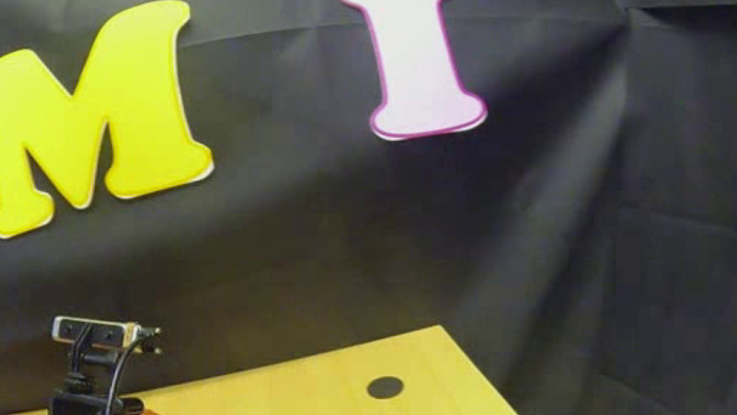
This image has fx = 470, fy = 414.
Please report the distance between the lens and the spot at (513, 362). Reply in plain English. The spot at (513, 362) has a depth from the camera of 801 mm.
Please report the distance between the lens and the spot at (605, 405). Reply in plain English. The spot at (605, 405) has a depth from the camera of 741 mm.
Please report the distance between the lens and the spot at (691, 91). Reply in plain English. The spot at (691, 91) has a depth from the camera of 585 mm.
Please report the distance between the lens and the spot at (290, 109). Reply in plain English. The spot at (290, 109) has a depth from the camera of 624 mm.
